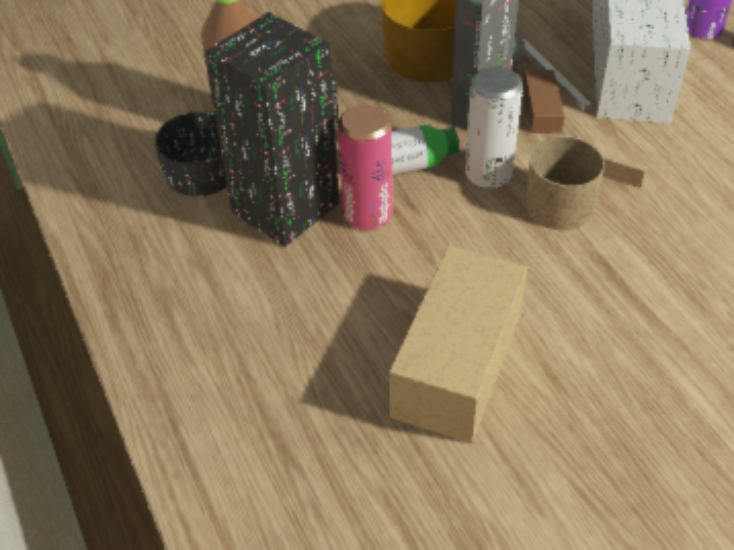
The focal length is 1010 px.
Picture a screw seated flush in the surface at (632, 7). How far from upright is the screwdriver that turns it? around 0°
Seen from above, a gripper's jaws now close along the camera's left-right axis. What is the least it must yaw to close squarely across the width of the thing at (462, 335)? around 23°
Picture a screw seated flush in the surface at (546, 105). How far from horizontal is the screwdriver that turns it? around 89°
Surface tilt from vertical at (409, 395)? around 0°
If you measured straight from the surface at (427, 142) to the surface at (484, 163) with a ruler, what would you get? around 0.07 m
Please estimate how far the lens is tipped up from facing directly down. around 41°
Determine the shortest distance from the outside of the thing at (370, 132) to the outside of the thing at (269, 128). around 0.01 m
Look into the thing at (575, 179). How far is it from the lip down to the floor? around 0.06 m
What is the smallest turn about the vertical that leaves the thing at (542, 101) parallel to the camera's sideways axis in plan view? around 89°
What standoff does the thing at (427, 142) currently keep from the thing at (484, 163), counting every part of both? around 0.01 m
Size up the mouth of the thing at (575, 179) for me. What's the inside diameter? around 0.07 m
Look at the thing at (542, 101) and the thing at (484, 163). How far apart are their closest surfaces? around 0.06 m
